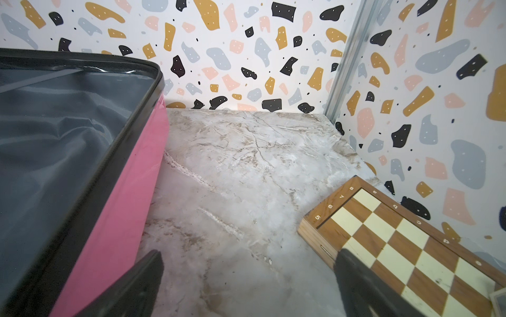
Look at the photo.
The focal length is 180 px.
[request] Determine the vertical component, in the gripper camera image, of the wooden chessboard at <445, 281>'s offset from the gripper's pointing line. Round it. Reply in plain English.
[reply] Measured in the wrist cam image, the wooden chessboard's vertical distance from the end effector's aim line is 8 centimeters down.
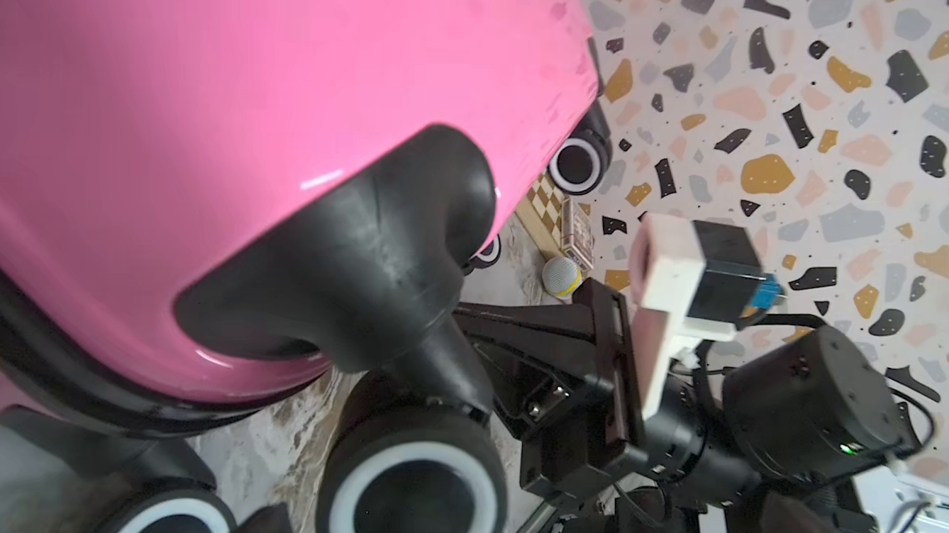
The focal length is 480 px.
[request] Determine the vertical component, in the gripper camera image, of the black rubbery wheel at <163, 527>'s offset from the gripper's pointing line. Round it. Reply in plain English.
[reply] Measured in the wrist cam image, the black rubbery wheel at <163, 527>'s vertical distance from the end effector's aim line is 10 centimeters down.
